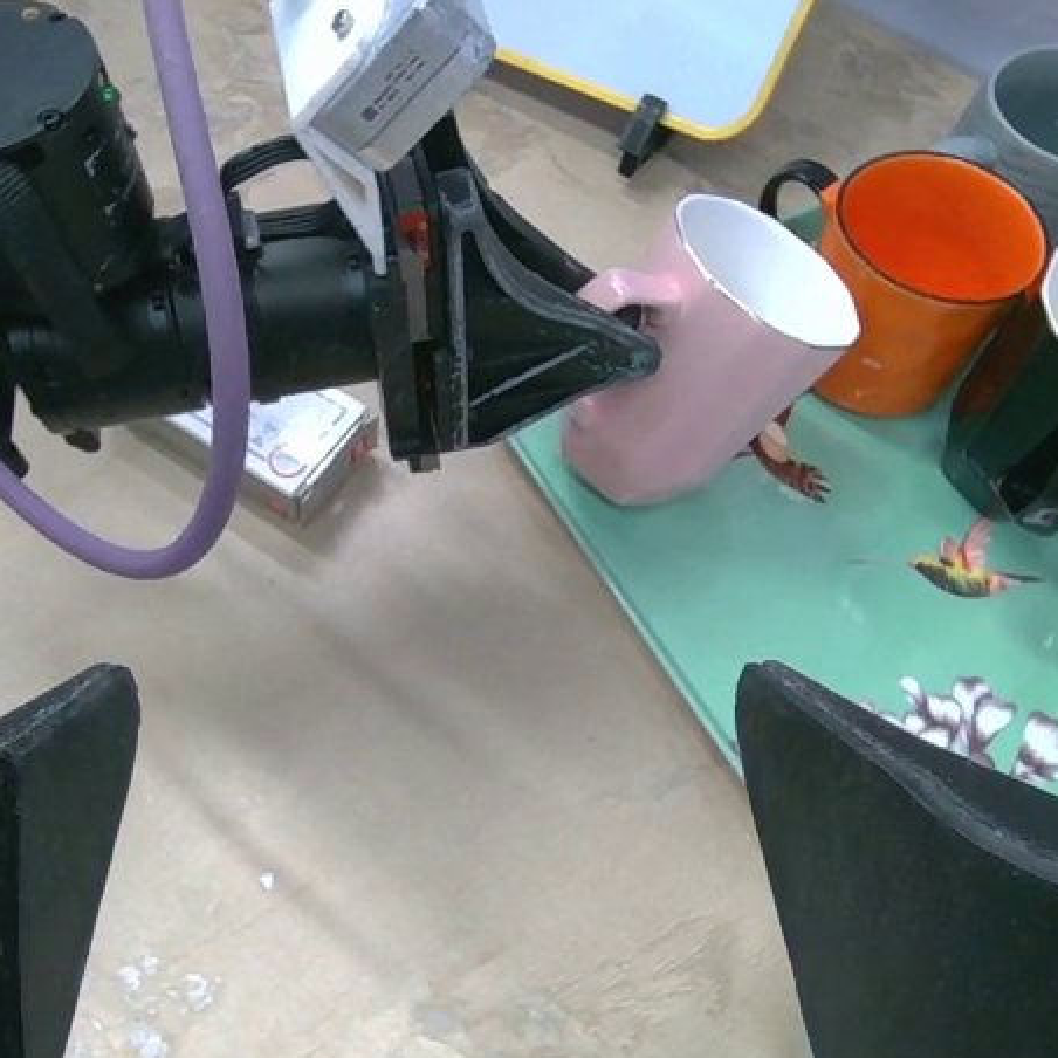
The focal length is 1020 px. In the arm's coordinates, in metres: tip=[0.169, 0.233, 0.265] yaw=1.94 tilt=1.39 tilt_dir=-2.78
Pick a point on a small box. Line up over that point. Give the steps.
Small box: at (314, 434)
Spot straight below the gripper: (436, 952)
Error right in the image ~ -0.052 m
Error up in the image ~ 0.204 m
Image right, in the arm's axes = (cos(yaw), sin(yaw)) = (cos(1.94), sin(1.94)) = (-0.361, 0.933)
Image up, in the arm's axes = (-sin(yaw), cos(yaw)) = (-0.933, -0.361)
Move = error right * image right + error up * image up = -0.052 * (-0.361, 0.933) + 0.204 * (-0.933, -0.361) = (-0.172, -0.122) m
New position = tip + move = (0.169, 0.233) + (-0.172, -0.122) = (-0.003, 0.111) m
Distance to move = sqrt((-0.172)**2 + (-0.122)**2) = 0.211 m
Lined up before the move (within 0.02 m)? 0.211 >= 0.02, so no
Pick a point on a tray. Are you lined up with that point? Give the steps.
Tray: at (754, 574)
Spot straight below the gripper: (436, 952)
Error right in the image ~ 0.138 m
Error up in the image ~ 0.156 m
Image right, in the arm's axes = (cos(yaw), sin(yaw)) = (cos(1.94), sin(1.94)) = (-0.361, 0.933)
Image up, in the arm's axes = (-sin(yaw), cos(yaw)) = (-0.933, -0.361)
Move = error right * image right + error up * image up = 0.138 * (-0.361, 0.933) + 0.156 * (-0.933, -0.361) = (-0.195, 0.072) m
New position = tip + move = (0.169, 0.233) + (-0.195, 0.072) = (-0.026, 0.305) m
Distance to move = sqrt((-0.195)**2 + 0.072**2) = 0.208 m
Lined up (within 0.02 m)? 0.208 >= 0.02, so no
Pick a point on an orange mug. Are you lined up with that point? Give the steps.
Orange mug: at (935, 239)
Spot straight below the gripper: (436, 952)
Error right in the image ~ 0.226 m
Error up in the image ~ 0.295 m
Image right, in the arm's axes = (cos(yaw), sin(yaw)) = (cos(1.94), sin(1.94)) = (-0.361, 0.933)
Image up, in the arm's axes = (-sin(yaw), cos(yaw)) = (-0.933, -0.361)
Move = error right * image right + error up * image up = 0.226 * (-0.361, 0.933) + 0.295 * (-0.933, -0.361) = (-0.357, 0.104) m
New position = tip + move = (0.169, 0.233) + (-0.357, 0.104) = (-0.188, 0.337) m
Distance to move = sqrt((-0.357)**2 + 0.104**2) = 0.372 m
Lined up (within 0.02 m)? 0.372 >= 0.02, so no
